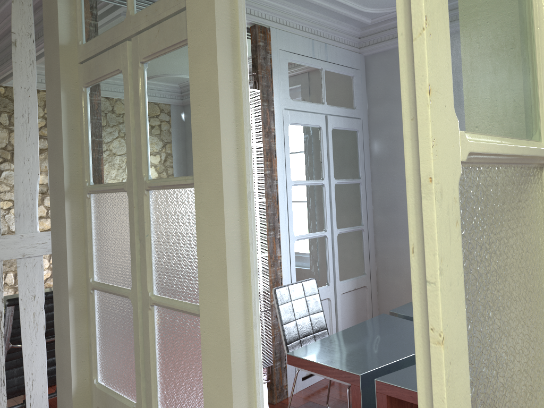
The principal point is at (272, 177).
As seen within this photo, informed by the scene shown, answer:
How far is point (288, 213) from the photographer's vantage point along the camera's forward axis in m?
3.62

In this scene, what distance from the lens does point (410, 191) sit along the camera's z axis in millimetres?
490

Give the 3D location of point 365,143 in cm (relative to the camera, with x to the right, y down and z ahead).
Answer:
(88, -32, 442)

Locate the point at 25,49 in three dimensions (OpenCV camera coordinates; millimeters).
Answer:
(-1263, -657, 2412)

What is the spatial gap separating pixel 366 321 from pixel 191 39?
91.6 inches

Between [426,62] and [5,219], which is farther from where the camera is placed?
[5,219]

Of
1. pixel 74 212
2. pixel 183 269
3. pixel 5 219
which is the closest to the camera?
pixel 183 269

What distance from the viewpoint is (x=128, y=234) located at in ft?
6.20

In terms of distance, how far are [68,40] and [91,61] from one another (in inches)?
7.3

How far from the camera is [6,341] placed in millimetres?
2596

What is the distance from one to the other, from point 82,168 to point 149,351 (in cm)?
89

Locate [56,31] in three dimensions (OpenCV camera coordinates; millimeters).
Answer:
(-979, -664, 2132)

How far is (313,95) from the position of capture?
16.2ft

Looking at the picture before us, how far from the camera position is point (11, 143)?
16.3 feet

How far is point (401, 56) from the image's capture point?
1.62 feet

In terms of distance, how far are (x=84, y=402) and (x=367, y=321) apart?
1.77 metres

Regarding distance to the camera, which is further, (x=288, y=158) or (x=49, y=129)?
(x=288, y=158)

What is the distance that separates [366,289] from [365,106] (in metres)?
1.71

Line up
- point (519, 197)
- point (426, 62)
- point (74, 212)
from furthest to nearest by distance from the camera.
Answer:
point (74, 212) > point (519, 197) > point (426, 62)

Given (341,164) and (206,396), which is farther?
(341,164)

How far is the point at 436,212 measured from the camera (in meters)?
0.46

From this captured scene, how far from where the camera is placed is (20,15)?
7.88 ft

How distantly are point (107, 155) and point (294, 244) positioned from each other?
6.49ft
